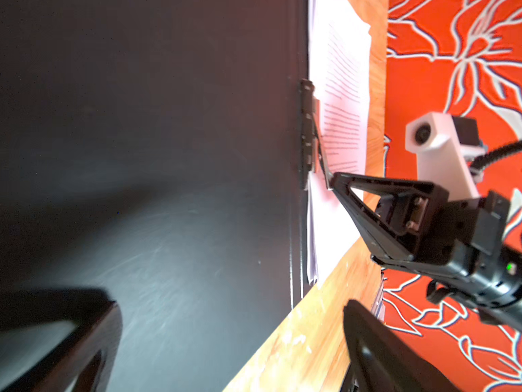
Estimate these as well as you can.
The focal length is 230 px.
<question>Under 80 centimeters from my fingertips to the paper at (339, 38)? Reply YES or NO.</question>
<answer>YES.</answer>
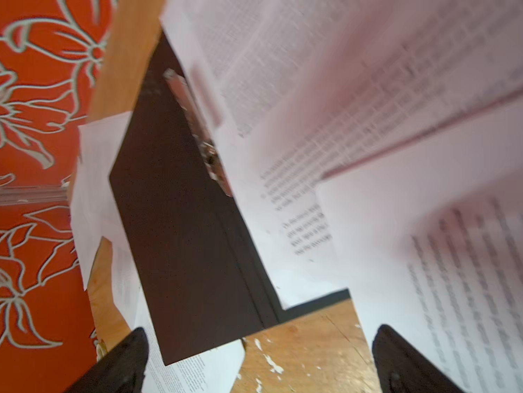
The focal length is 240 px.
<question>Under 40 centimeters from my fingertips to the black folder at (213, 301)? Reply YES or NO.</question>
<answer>YES.</answer>
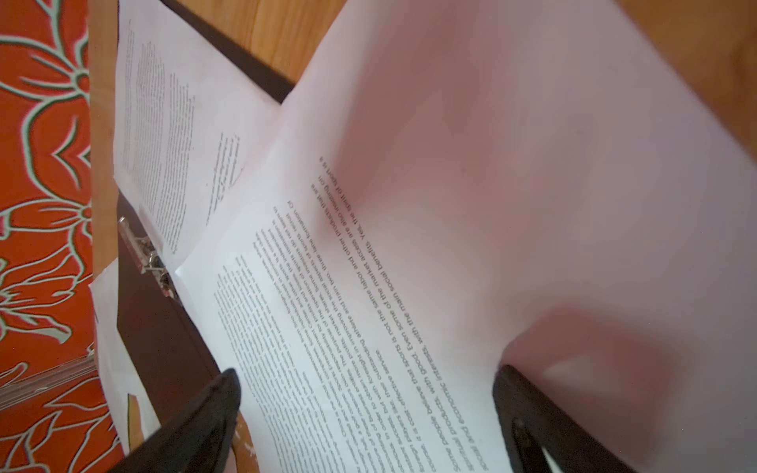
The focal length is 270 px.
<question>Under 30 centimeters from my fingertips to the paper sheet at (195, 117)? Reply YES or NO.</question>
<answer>YES.</answer>
